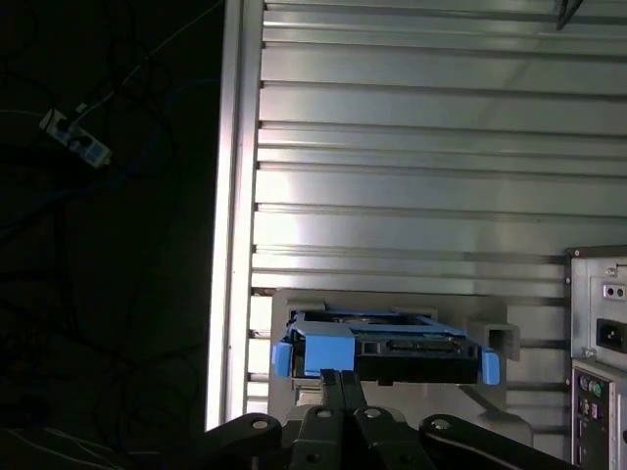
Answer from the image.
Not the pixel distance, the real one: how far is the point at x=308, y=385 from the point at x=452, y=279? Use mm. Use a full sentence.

Going straight from the point at x=308, y=385 to the point at x=452, y=279 covers 165 millimetres.

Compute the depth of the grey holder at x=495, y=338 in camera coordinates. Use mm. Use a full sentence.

Seen from the camera, the grey holder at x=495, y=338 lies at a depth of 341 millimetres.

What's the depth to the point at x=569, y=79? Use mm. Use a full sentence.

The depth of the point at x=569, y=79 is 374 millimetres.

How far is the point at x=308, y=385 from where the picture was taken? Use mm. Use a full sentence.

The camera sees the point at x=308, y=385 at a depth of 339 millimetres.

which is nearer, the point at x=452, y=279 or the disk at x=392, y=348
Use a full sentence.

Comparing the point at x=452, y=279 with the disk at x=392, y=348, the nearer to the camera is the disk at x=392, y=348.

